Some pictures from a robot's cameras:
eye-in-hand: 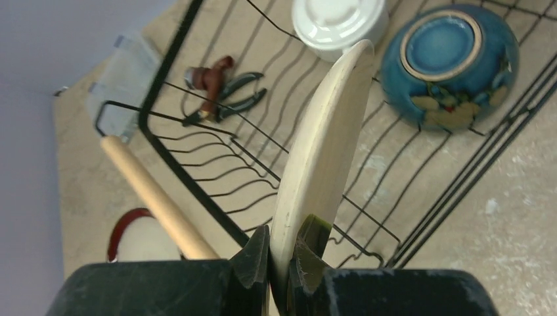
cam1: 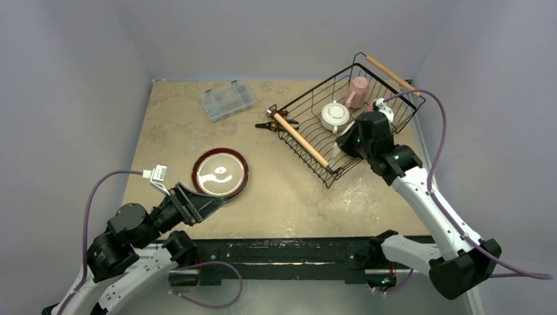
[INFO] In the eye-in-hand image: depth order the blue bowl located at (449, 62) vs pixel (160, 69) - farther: pixel (160, 69)
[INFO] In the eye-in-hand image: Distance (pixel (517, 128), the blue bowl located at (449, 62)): 11.6 cm
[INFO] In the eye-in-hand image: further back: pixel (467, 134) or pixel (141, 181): pixel (467, 134)
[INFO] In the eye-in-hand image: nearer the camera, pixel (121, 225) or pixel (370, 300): pixel (370, 300)
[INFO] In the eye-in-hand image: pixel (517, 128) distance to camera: 28.0 cm
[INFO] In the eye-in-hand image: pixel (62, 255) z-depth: 68.5 cm
